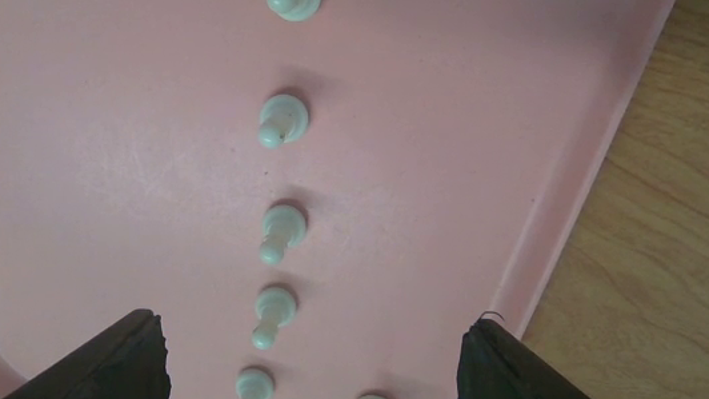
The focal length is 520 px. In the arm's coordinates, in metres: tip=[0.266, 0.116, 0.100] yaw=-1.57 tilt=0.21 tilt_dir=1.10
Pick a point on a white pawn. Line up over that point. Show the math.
White pawn: at (255, 386)
Spot straight below the gripper: (366, 171)
Offset right in the picture ≈ -0.042 m
Offset up in the picture ≈ -0.096 m
Picture right, in the arm's axes = (cos(yaw), sin(yaw)) = (cos(-1.57), sin(-1.57)) = (0.001, -1.000)
Picture up, in the arm's axes = (-sin(yaw), cos(yaw)) = (1.000, 0.001)
Move = offset right × picture right + offset up × picture up = -0.042 × (0.001, -1.000) + (-0.096) × (1.000, 0.001) = (-0.096, 0.042) m
Target = tip + move = (0.266, 0.116) + (-0.096, 0.042) = (0.170, 0.158) m
Length of the move = √((-0.096)² + 0.042²) = 0.105 m
Already lined up (within 0.02 m)? 0.105 ≥ 0.02, so no
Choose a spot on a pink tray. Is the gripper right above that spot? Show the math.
Pink tray: at (107, 50)
Spot straight below the gripper: (366, 171)
Offset right in the picture ≈ -0.089 m
Offset up in the picture ≈ 0.038 m
Picture right, in the arm's axes = (cos(yaw), sin(yaw)) = (cos(-1.57), sin(-1.57)) = (0.001, -1.000)
Picture up, in the arm's axes = (-sin(yaw), cos(yaw)) = (1.000, 0.001)
Move = offset right × picture right + offset up × picture up = -0.089 × (0.001, -1.000) + 0.038 × (1.000, 0.001) = (0.038, 0.089) m
Target = tip + move = (0.266, 0.116) + (0.038, 0.089) = (0.304, 0.205) m
Length of the move = √(0.038² + 0.089²) = 0.097 m
Lined up (within 0.02 m)? 0.097 ≥ 0.02, so no
